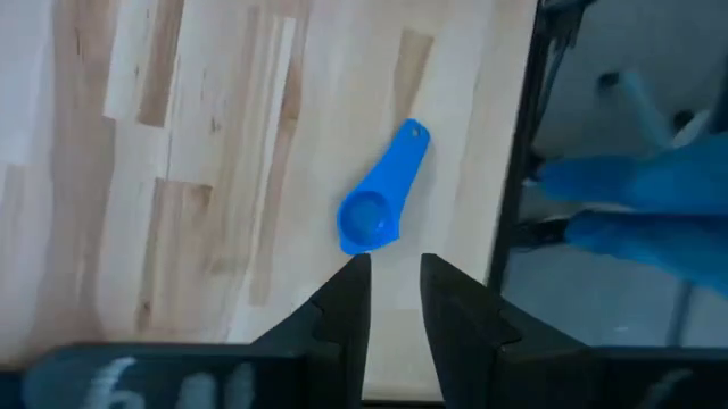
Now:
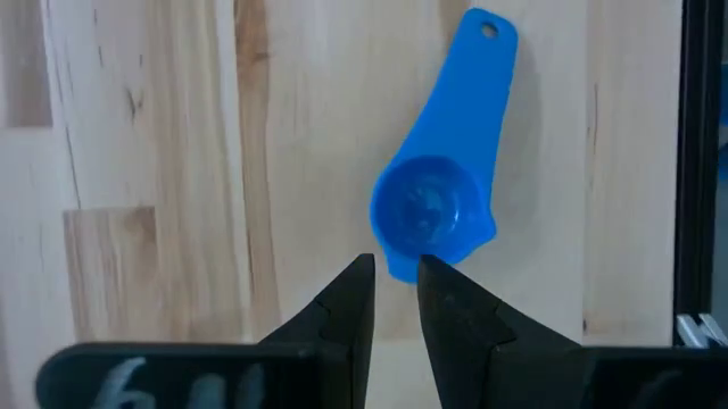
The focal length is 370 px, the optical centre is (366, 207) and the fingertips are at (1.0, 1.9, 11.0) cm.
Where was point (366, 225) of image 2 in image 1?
[331, 221]
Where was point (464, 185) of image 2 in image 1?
[387, 211]
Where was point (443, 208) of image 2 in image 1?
[374, 220]
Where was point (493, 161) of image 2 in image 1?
[403, 202]
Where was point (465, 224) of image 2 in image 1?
[384, 230]
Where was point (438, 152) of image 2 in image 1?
[377, 191]
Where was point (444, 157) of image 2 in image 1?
[380, 194]
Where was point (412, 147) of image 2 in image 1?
[365, 185]
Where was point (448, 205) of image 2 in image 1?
[377, 218]
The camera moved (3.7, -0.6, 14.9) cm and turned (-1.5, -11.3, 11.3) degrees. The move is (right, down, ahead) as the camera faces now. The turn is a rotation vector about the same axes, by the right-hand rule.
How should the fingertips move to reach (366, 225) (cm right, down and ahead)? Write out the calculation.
In image 1: (331, 221)
Lens distortion: small
With the camera's turn undone = (331, 221) rotated by (1.5, 11.3, -11.3) degrees = (406, 211)
Disparity in x = 406 − 366 = 40 px
Pixels from centre = 406 − 366 = 40 px
Depth = (focal length × move right − pixels from centre × move ahead) / disparity = (370 × 3.7 − 40 × 14.9) / 40 = (1369 − 596) / 40 = 773 / 40 = 19.3 cm
Right of the camera = (x − centre x) × depth / focal length = (366 − 366) × 19.3 / 370 = 0.0 cm
Down from the camera = (y − centre y) × depth / focal length = (225 − 207) × 19.3 / 370 = 0.9 cm
From the fingertips = (right, down, depth) − fingertips = (0.0, 0.9, 19.3) − (1.0, 1.9, 11.0) = (-1.0, -1.0, 8.3) cm
Between the fingers? no
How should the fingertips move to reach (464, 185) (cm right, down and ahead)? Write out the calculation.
In image 1: (387, 211)
Lens distortion: small
With the camera's turn undone = (387, 211) rotated by (1.5, 11.3, -11.3) degrees = (461, 190)
Disparity in y = 190 − 185 = 5 px, too small to triangulate
Estimated depth ≈ 17.2 cm
Right of the camera = (x − centre x) × depth / focal length = (464 − 366) × 17.2 / 370 = 4.6 cm
Down from the camera = (y − centre y) × depth / focal length = (185 − 207) × 17.2 / 370 = -1.0 cm
From the fingertips = (right, down, depth) − fingertips = (4.6, -1.0, 17.2) − (1.0, 1.9, 11.0) = (3.6, -2.9, 6.2) cm
Between the fingers? no
